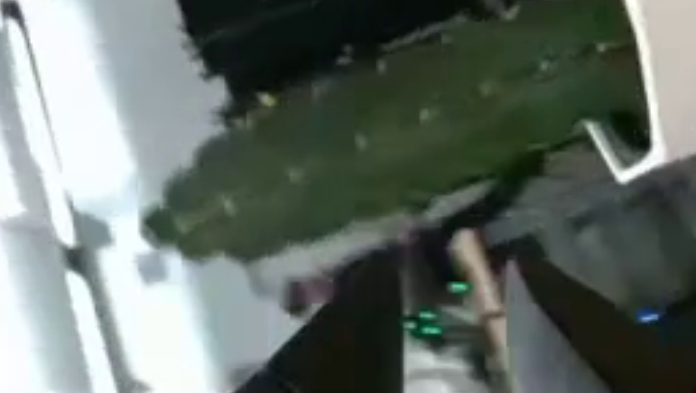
the point at [161, 353] depth value = 4.15m
the point at [659, 212] range from camera = 3.16m
lens-to-point at [63, 47] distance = 4.59m
distant one of the point at [556, 302], the point at [618, 136] = the point at [618, 136]
